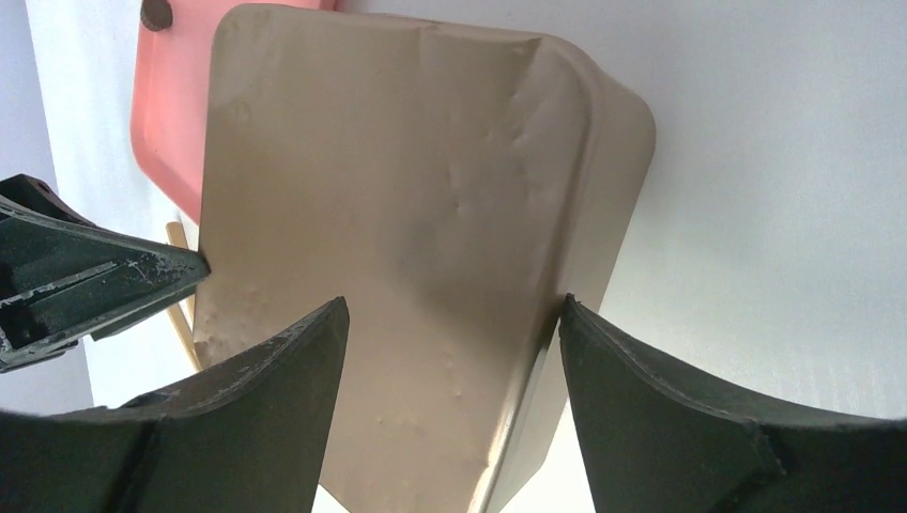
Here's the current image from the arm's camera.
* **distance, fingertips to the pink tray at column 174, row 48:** 14.6 in
